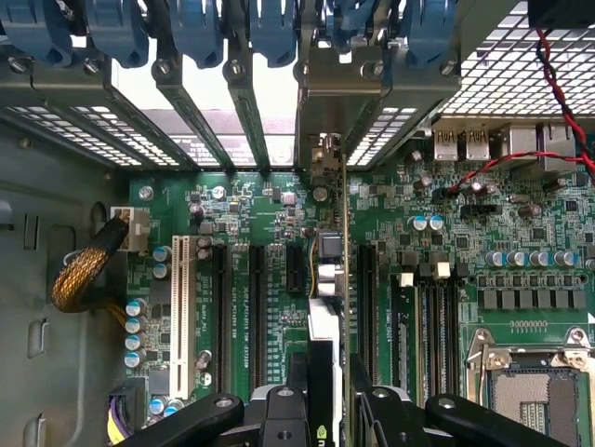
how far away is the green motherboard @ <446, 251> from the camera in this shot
Somewhere near 8.4 in.

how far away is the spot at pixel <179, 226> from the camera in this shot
Somewhere near 8.3 in.

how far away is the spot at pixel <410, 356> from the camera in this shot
Somewhere near 8.2 in.

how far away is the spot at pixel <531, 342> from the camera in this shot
Somewhere near 8.3 in.

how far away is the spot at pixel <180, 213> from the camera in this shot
Somewhere near 8.3 in.

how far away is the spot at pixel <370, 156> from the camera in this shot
Somewhere near 7.3 in.

